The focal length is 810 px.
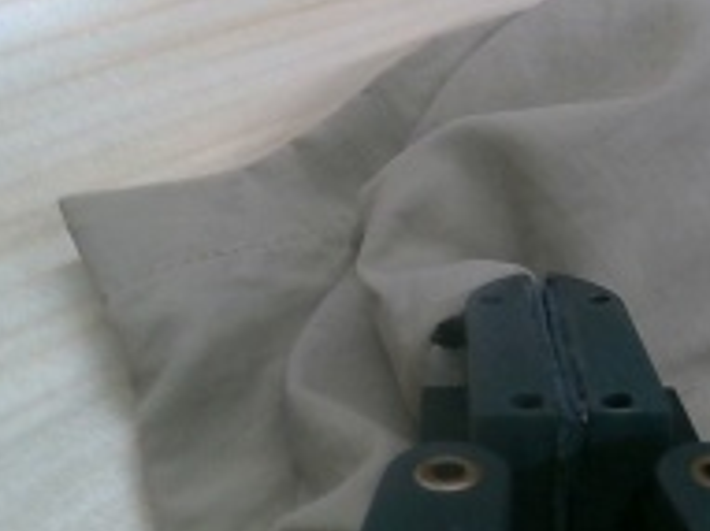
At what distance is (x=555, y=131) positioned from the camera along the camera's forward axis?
0.127 metres

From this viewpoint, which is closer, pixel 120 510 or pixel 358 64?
pixel 120 510

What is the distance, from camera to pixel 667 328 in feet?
0.384

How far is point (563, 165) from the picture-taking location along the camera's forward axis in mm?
124

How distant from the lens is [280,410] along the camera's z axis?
11.7cm

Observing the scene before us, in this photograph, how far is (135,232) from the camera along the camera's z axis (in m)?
0.133

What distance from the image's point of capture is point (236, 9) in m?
0.185

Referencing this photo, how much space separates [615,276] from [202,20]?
108mm

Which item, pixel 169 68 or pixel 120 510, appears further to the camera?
pixel 169 68

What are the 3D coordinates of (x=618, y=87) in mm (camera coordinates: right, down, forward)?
(48, -32, 142)

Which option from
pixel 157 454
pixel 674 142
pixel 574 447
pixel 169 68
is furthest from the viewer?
pixel 169 68

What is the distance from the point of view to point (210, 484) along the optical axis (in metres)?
0.106

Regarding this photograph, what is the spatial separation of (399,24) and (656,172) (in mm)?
91

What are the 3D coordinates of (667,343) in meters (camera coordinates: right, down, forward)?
(0.047, 0.012, 0.117)

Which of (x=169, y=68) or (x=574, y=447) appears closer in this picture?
(x=574, y=447)

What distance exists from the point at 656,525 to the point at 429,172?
77 millimetres

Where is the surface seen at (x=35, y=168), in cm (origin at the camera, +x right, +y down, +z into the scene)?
(-5.5, -1.7, 15.0)

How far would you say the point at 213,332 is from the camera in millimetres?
118

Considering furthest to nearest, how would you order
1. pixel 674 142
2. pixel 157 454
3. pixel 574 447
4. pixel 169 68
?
pixel 169 68, pixel 674 142, pixel 157 454, pixel 574 447

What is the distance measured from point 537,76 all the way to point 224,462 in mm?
88

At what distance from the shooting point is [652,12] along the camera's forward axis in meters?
0.151

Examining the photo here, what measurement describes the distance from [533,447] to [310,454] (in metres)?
0.041

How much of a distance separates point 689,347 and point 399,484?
0.065 m
